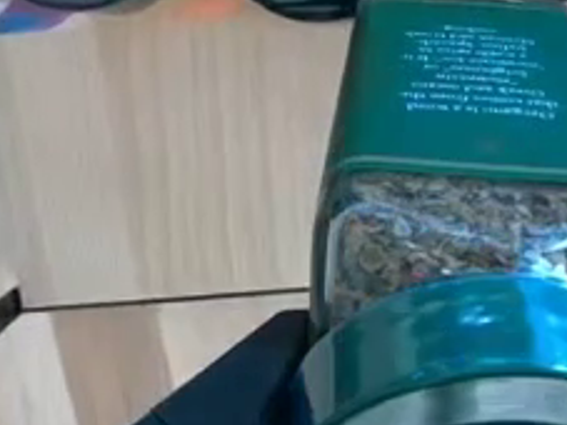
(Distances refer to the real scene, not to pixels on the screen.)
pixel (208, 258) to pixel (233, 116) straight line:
59 millimeters
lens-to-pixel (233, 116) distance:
323 millimeters
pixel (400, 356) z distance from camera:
72 millimeters
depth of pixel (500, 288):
76 millimeters
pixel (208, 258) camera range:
337 millimeters
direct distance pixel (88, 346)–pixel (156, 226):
61 millimeters
